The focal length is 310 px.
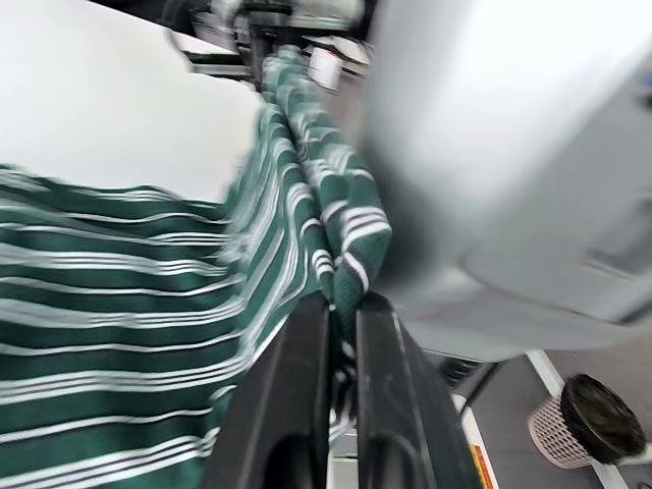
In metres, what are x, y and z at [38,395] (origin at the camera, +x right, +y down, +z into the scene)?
(-0.138, 0.061, 0.142)

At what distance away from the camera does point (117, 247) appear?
0.204m

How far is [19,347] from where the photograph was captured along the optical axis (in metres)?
0.151

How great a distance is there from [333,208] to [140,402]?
0.432ft

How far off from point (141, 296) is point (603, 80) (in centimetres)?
22.0

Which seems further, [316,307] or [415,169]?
[415,169]

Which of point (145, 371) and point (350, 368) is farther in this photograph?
point (145, 371)

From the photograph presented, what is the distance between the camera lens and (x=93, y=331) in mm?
158

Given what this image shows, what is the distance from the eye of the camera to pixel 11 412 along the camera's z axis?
0.442 ft

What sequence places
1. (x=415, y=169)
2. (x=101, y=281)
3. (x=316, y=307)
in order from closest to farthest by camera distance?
(x=316, y=307), (x=415, y=169), (x=101, y=281)

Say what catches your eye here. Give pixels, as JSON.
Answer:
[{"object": "wastebasket", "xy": [600, 421]}]

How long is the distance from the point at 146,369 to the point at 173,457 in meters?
0.045

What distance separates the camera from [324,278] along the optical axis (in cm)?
7.9

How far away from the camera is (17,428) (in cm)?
13.2

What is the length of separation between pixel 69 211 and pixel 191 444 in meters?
0.181

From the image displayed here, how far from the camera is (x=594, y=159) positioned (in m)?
0.097

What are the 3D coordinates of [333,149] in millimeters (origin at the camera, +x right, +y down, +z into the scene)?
(0, -41, 110)

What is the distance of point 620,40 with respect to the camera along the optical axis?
0.076m
